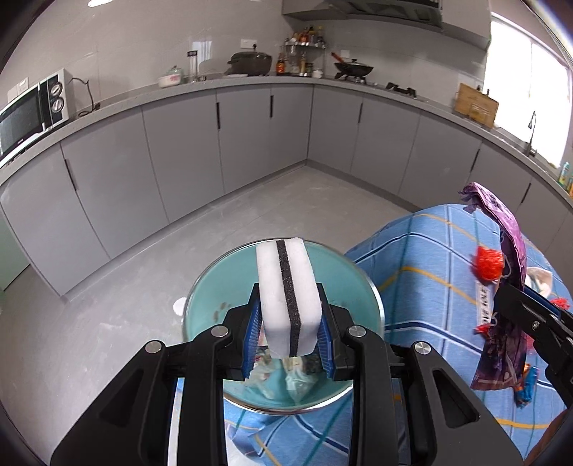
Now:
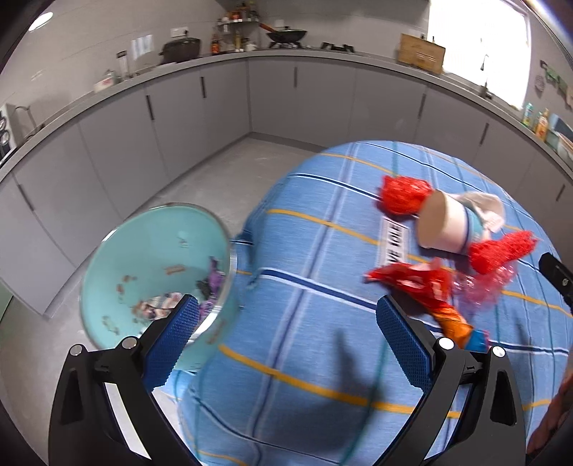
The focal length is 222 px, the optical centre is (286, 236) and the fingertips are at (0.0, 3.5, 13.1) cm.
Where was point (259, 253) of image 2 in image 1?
[401, 305]
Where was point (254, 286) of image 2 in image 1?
[402, 332]
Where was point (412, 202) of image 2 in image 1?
[498, 271]
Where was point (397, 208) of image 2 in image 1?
[488, 275]
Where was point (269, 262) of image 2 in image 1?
[417, 316]
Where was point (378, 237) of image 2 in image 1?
[476, 298]
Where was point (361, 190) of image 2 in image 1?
[461, 256]
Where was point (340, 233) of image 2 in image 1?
[456, 293]
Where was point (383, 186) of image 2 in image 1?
[477, 255]
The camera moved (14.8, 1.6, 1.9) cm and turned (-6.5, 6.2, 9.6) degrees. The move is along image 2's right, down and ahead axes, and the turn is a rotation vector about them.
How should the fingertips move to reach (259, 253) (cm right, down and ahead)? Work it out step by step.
In image 1: (401, 305)
Lens distortion: too large to triangulate
Estimated depth ~ 22.4 cm
Right of the camera = (x - centre x) * depth / focal length = (259 - 286) * 22.4 / 222 = -2.7 cm
Down from the camera = (y - centre y) * depth / focal length = (253 - 236) * 22.4 / 222 = 1.7 cm
From the fingertips = (right, down, depth) - fingertips = (-2.7, 1.7, 22.4) - (0.0, 3.5, 13.1) = (-2.7, -1.8, 9.3) cm
Between the fingers? no
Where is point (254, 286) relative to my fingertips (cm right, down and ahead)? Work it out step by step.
In image 1: (402, 332)
Lens distortion: too large to triangulate
Estimated depth ~ 19.6 cm
Right of the camera ~ -3.0 cm
Down from the camera ~ 4.5 cm
From the fingertips = (right, down, depth) - fingertips = (-3.0, 4.5, 19.6) - (0.0, 3.5, 13.1) = (-3.0, 1.0, 6.5) cm
Between the fingers? no
